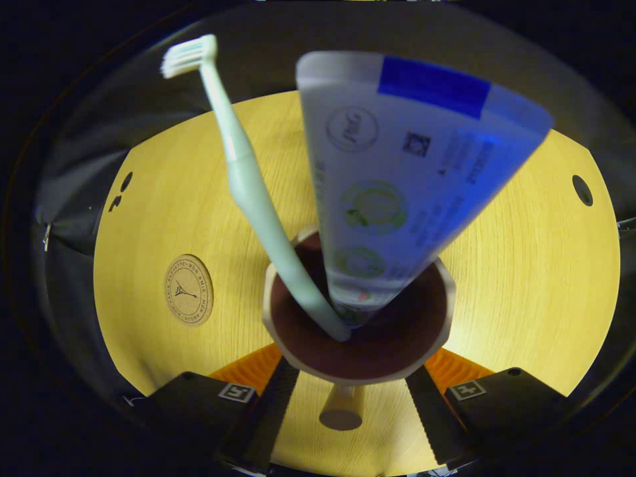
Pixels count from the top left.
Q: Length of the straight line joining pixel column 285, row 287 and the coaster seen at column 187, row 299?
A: approx. 8 inches
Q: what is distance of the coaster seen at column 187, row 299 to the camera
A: approx. 8 inches
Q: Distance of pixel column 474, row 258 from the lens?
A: approx. 6 inches
